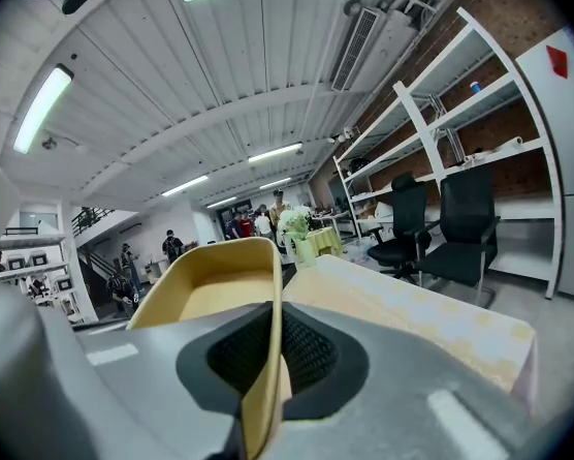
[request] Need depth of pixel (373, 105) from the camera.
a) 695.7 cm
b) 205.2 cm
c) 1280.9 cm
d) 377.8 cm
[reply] b)
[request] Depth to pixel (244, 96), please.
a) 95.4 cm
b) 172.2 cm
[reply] b)
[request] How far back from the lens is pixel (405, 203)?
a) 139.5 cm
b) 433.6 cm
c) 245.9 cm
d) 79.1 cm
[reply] a)
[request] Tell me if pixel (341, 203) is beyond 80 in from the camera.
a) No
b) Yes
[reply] b)
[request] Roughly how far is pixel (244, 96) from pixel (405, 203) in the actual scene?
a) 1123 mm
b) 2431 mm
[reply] b)
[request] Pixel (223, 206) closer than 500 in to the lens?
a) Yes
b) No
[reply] a)
